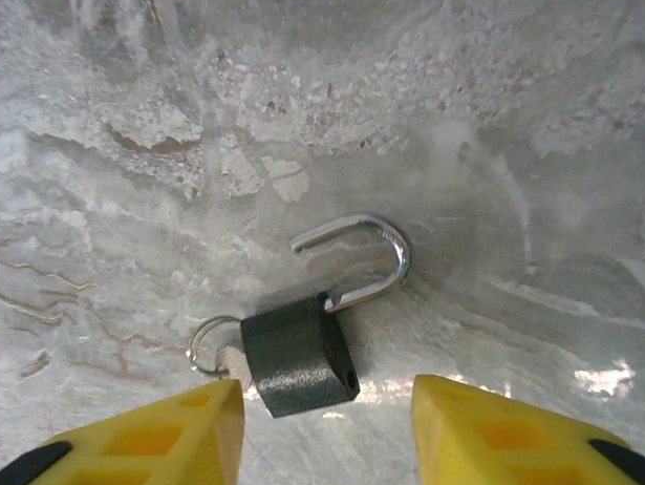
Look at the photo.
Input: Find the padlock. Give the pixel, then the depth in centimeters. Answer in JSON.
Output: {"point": [297, 353], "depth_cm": 11.5}
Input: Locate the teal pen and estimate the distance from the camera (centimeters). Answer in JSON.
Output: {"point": null, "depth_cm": null}
